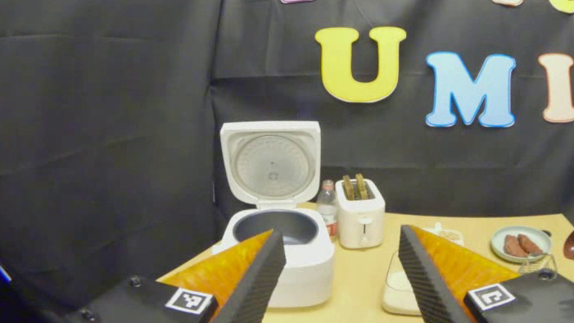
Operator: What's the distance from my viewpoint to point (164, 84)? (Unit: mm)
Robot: 1035
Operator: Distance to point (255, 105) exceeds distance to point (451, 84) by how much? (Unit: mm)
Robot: 396
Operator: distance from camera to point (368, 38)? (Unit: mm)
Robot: 935
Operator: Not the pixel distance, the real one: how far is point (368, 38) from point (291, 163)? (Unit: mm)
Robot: 689
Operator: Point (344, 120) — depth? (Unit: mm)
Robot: 1065
